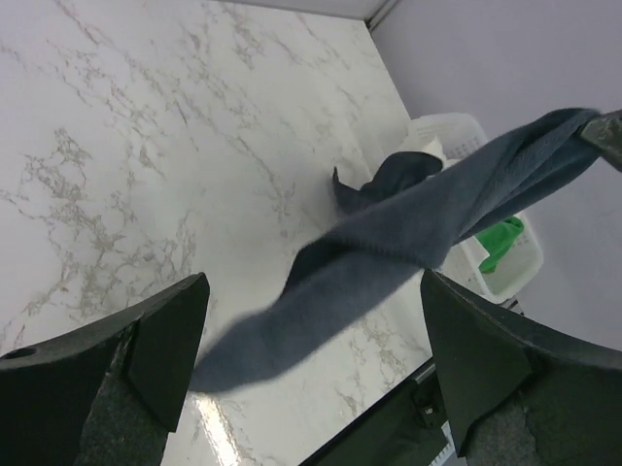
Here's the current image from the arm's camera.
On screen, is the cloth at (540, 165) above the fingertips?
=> yes
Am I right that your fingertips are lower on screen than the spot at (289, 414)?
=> no
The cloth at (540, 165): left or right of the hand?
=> right
